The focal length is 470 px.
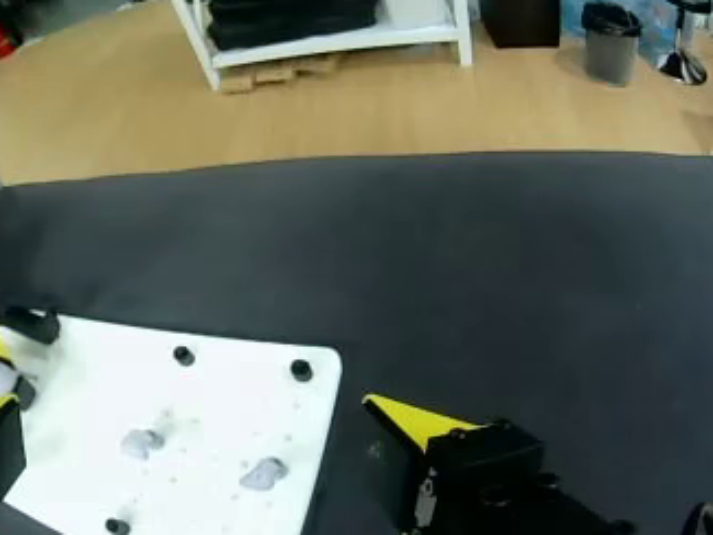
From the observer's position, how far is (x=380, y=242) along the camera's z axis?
0.339 metres

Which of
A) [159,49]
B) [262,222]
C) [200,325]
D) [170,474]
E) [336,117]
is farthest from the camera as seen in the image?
[159,49]

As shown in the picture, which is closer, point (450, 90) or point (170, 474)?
point (170, 474)

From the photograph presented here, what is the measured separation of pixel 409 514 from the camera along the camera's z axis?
8.4cm

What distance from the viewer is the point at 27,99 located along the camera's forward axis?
245.0cm

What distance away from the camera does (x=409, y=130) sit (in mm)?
1593

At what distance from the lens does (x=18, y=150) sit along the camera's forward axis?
6.658 ft

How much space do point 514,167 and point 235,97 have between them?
1791mm

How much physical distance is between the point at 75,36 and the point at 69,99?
134.2 cm

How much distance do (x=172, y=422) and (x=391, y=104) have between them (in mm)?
1625

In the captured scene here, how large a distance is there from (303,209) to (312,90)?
5.290 ft

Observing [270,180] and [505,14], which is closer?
[270,180]

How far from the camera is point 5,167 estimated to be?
6.377 ft

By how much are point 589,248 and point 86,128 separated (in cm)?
237.4

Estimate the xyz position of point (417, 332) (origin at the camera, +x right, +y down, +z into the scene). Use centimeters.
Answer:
(4.0, 4.0, 29.2)

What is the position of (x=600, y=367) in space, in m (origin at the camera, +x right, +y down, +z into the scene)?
(0.157, 0.061, 0.258)

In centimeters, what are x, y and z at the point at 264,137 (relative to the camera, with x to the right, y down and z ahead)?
(-33.7, -49.7, 169.5)

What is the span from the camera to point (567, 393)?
0.252 m

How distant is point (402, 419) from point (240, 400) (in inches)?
7.76

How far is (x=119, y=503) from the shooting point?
230 millimetres

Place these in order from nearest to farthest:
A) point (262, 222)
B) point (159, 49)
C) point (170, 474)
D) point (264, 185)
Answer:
1. point (170, 474)
2. point (262, 222)
3. point (264, 185)
4. point (159, 49)

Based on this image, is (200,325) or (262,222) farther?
(262,222)

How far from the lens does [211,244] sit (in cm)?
36.0
